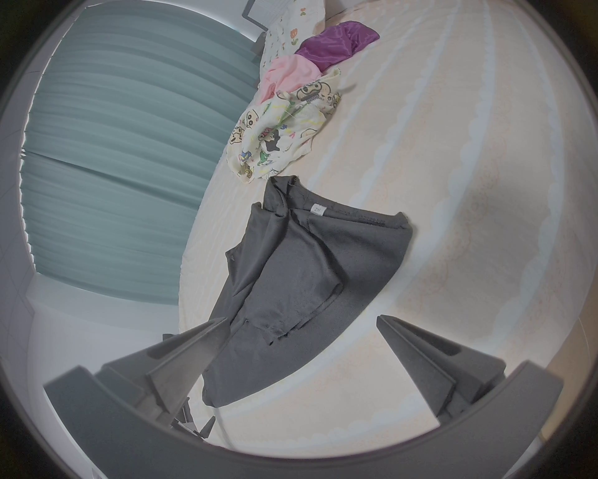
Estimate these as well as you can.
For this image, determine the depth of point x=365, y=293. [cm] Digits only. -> 11.8
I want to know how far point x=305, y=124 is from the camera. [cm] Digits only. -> 21.1
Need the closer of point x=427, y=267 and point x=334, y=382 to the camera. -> point x=427, y=267
